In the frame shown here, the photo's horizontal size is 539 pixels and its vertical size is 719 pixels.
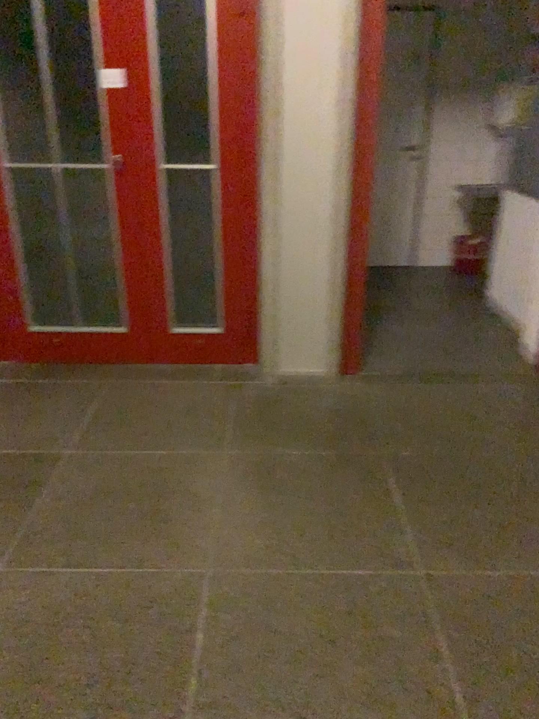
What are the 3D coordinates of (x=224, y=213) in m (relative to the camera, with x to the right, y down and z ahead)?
(-0.23, -0.71, 3.07)

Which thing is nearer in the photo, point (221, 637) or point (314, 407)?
point (221, 637)

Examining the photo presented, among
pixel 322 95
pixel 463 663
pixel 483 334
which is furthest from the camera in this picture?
pixel 483 334

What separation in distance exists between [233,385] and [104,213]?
3.64ft

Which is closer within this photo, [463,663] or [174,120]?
[463,663]

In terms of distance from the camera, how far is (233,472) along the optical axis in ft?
7.85

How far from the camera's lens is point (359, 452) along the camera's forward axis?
253 centimetres

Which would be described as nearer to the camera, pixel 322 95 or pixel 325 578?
pixel 325 578

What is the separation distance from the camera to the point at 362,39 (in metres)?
2.62

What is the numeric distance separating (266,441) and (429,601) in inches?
40.7

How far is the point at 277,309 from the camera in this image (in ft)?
9.88

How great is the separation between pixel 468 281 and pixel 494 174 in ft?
2.91

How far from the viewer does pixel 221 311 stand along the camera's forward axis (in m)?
3.29

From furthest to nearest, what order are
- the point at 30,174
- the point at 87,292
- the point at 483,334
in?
the point at 483,334 → the point at 87,292 → the point at 30,174

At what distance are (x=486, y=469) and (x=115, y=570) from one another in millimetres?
1479

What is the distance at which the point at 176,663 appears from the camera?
158cm

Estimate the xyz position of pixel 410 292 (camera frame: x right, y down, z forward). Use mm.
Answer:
(1099, -462, 4621)

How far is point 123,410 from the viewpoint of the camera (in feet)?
9.34

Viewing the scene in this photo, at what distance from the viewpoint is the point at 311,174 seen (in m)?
2.76

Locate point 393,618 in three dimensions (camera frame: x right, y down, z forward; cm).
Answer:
(36, 77, 171)

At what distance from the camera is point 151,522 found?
2.09 m

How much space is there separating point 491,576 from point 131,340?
86.9 inches

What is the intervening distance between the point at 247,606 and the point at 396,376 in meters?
1.74
